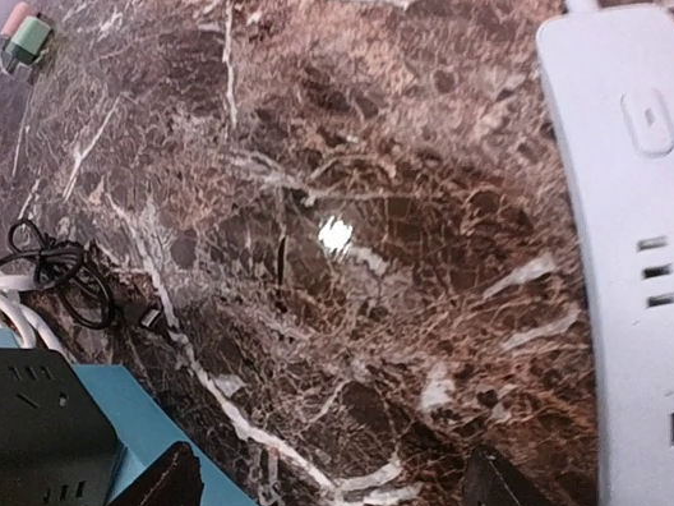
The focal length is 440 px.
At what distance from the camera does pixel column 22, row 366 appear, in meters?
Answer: 0.120 m
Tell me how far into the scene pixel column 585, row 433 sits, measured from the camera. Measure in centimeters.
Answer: 10.0 cm
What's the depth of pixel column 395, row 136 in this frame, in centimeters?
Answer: 14.5 cm
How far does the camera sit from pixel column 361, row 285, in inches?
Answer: 5.5 in
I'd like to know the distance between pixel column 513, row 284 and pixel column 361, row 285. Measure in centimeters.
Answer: 4.7 cm
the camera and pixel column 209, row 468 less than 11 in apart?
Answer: yes
